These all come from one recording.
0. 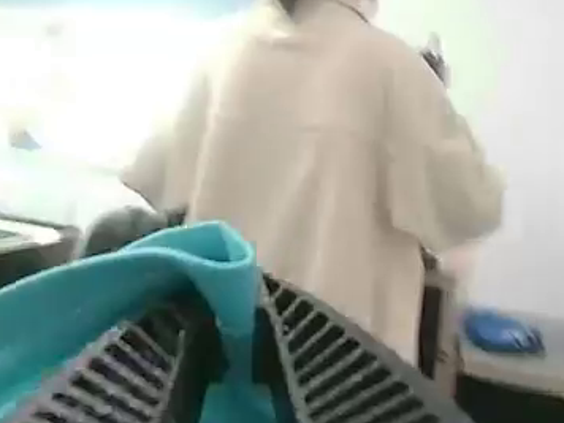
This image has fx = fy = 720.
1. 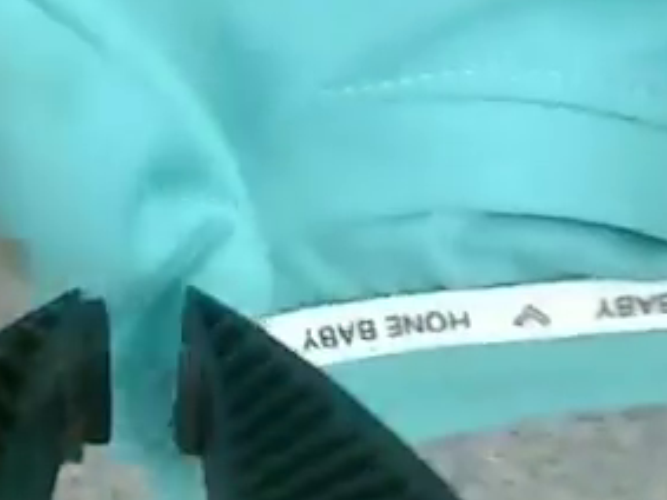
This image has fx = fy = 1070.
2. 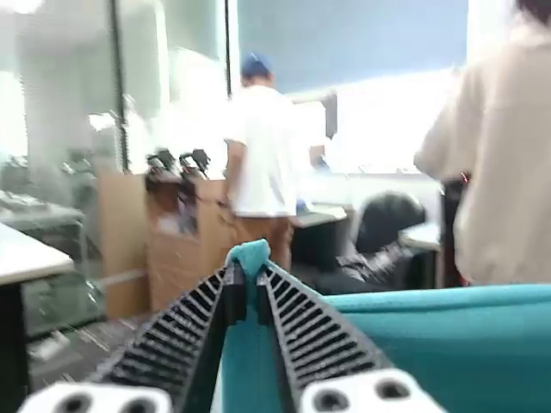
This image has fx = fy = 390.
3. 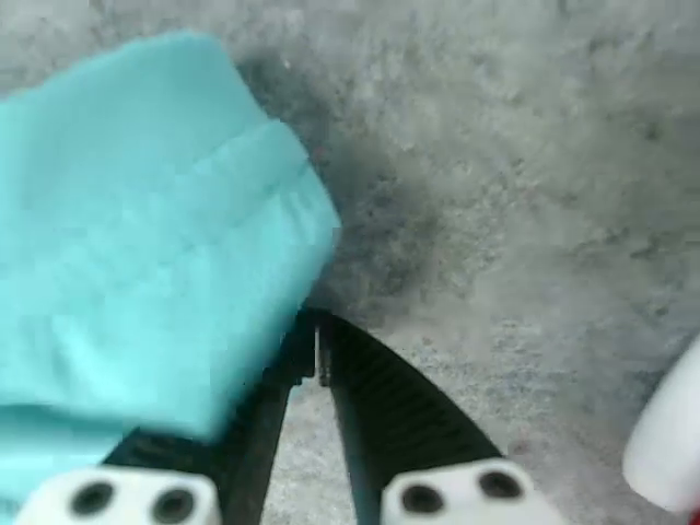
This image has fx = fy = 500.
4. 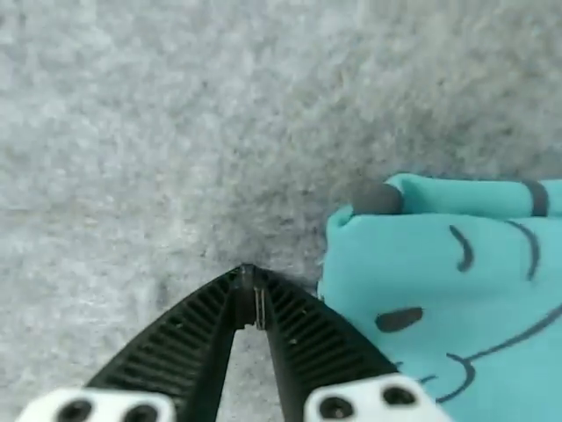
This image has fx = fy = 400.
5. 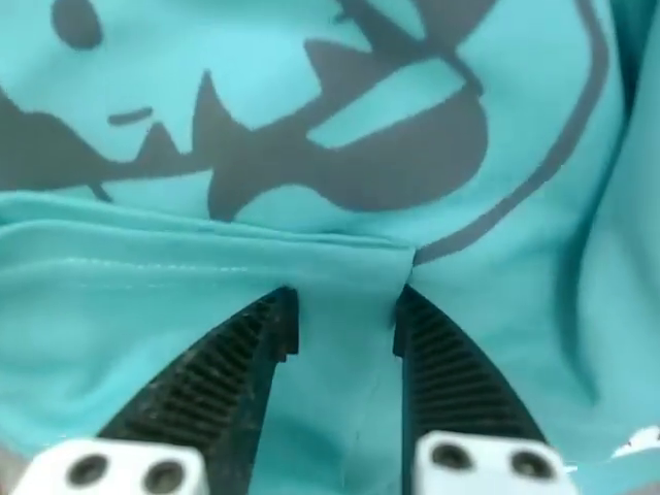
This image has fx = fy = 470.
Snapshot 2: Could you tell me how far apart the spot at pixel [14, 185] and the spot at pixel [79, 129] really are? roughly 1.6 ft
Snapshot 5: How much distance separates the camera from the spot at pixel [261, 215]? roughly 0.4 ft
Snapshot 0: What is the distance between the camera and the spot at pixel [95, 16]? roughly 8.4 ft
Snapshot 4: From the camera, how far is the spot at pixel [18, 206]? roughly 0.3 ft
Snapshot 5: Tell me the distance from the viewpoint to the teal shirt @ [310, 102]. roughly 0.3 ft
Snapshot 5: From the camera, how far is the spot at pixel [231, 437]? roughly 0.3 ft
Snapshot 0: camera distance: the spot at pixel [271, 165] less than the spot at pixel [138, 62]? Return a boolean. true
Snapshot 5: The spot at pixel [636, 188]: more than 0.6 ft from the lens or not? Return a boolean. false
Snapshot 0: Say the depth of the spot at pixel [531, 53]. roughly 6.4 ft
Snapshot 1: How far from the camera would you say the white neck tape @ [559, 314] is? roughly 0.6 ft
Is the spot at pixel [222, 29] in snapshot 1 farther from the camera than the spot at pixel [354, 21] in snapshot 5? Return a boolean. true
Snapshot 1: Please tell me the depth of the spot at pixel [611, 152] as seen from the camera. roughly 0.5 ft
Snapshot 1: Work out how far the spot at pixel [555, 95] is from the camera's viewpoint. roughly 0.5 ft
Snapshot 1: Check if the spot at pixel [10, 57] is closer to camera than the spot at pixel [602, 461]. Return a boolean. true
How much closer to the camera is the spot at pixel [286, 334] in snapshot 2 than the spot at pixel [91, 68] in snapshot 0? 8.1 ft
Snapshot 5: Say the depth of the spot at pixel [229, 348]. roughly 0.3 ft
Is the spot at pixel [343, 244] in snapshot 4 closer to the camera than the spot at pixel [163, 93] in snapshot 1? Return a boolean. true
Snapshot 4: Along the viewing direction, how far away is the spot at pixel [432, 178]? roughly 0.3 ft
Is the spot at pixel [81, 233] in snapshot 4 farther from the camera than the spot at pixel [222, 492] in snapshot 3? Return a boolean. true
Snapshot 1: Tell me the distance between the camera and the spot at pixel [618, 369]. roughly 0.6 ft
